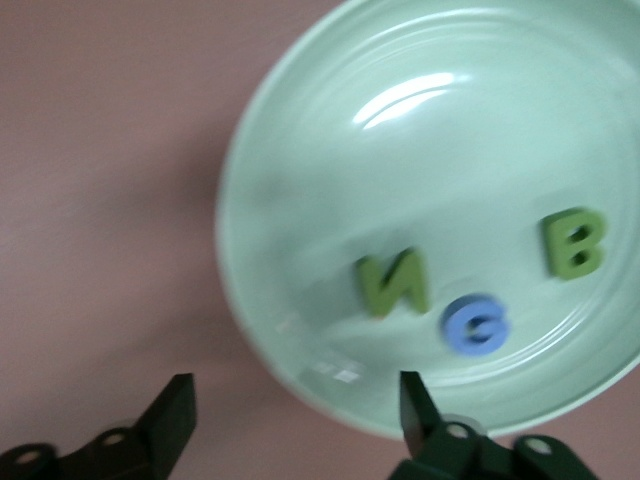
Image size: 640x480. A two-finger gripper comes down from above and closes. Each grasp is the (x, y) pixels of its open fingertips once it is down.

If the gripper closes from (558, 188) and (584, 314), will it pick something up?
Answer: No

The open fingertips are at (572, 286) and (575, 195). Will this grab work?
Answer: Yes

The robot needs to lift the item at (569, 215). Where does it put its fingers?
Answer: [[554, 299], [587, 180]]

